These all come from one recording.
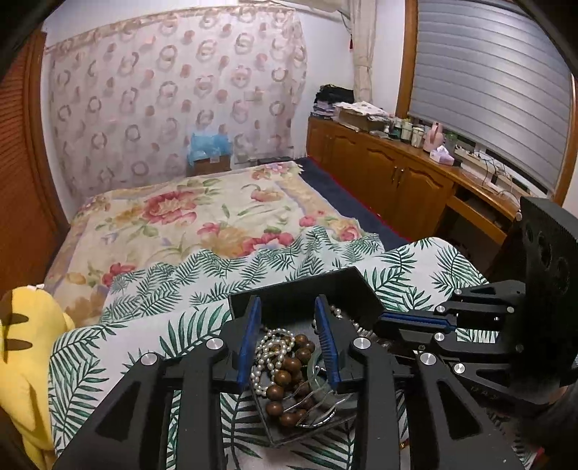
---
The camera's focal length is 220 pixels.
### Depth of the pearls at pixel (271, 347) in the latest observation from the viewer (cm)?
18.8

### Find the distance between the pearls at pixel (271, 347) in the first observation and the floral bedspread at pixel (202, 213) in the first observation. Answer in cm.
81.9

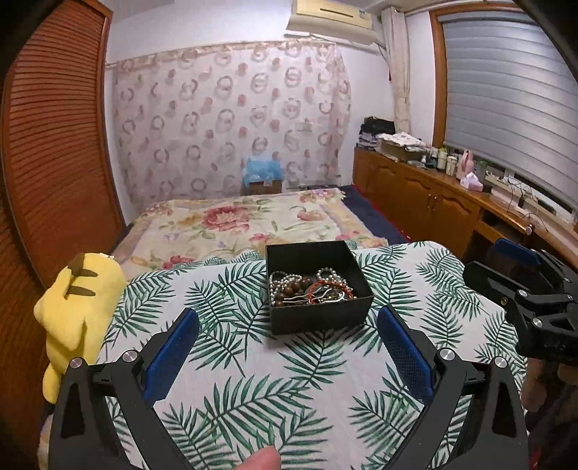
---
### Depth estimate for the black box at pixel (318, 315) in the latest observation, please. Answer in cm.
25.5

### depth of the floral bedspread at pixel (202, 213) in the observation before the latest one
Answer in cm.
89.0

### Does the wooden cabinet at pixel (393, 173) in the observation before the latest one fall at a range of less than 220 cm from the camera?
yes

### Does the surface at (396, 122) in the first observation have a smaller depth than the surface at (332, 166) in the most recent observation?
yes

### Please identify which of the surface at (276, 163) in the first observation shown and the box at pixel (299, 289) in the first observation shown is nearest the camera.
box at pixel (299, 289) in the first observation shown

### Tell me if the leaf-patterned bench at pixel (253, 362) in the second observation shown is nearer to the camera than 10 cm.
no

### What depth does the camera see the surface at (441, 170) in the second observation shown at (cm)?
143.1

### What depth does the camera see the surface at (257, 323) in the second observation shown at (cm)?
28.8

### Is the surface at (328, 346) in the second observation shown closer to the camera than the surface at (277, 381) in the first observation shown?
no

